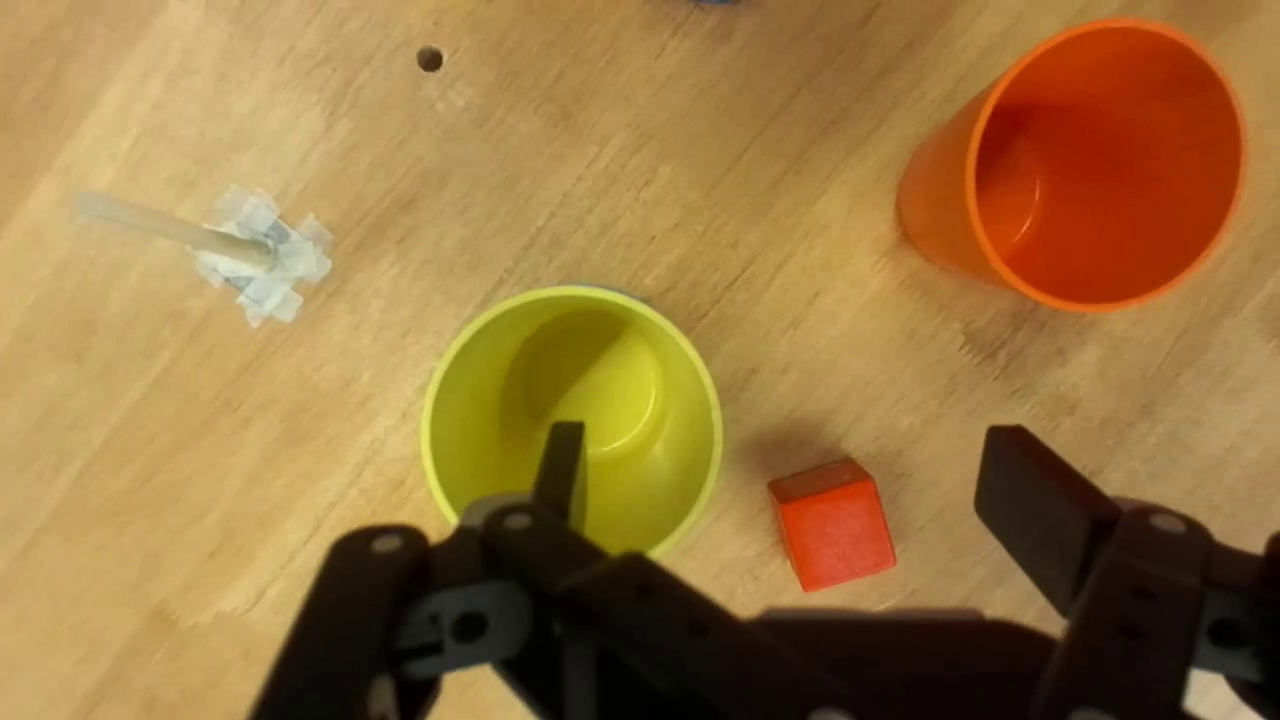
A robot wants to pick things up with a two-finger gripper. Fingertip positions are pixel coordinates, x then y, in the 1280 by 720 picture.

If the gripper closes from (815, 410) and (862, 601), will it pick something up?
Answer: Yes

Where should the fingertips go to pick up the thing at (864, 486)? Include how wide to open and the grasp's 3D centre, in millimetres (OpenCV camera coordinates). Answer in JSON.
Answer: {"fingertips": [[751, 534], [893, 491]], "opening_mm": 59, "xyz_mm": [71, 60, 292]}

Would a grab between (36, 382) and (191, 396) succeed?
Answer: No

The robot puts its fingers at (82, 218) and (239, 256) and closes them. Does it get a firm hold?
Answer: Yes

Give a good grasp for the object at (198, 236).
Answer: [[121, 133], [196, 302]]

